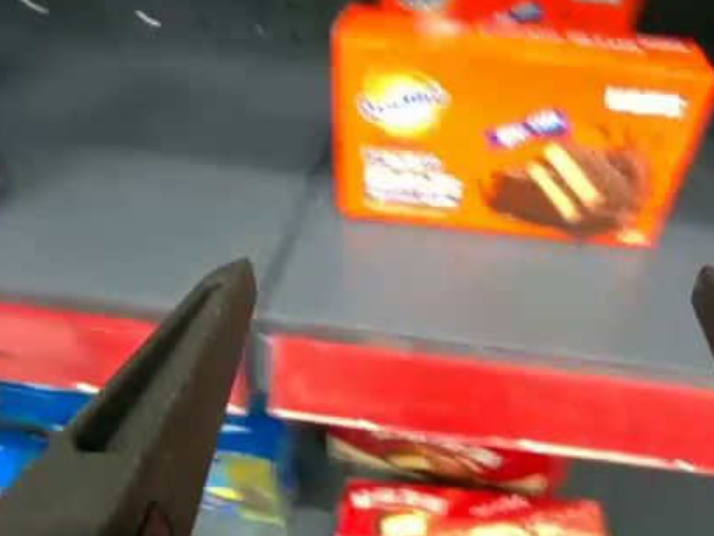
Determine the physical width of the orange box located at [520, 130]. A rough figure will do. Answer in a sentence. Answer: Measured across, the orange box located at [520, 130] comes to 11 centimeters.
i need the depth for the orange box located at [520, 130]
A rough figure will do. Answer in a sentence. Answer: The estimated depth of the orange box located at [520, 130] from the camera is 29 centimeters.
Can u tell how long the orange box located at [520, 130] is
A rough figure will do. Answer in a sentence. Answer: The object referred to as the orange box located at [520, 130] is roughly 18 centimeters long.
